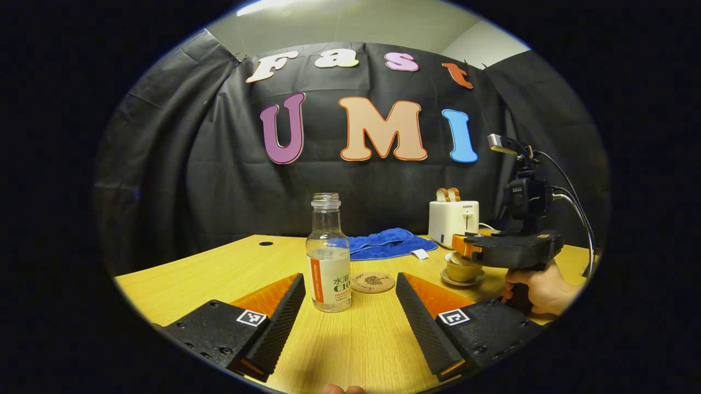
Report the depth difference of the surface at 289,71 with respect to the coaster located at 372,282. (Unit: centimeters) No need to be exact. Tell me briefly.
Something like 29 centimeters.

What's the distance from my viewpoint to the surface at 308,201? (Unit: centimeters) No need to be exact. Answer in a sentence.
It's 63 centimeters away.

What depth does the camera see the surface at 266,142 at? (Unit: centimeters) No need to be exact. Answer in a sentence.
Its depth is about 60 centimeters.

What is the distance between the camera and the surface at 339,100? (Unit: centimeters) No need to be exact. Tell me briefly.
Somewhere near 59 centimeters.

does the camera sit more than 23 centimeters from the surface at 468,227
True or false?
True.

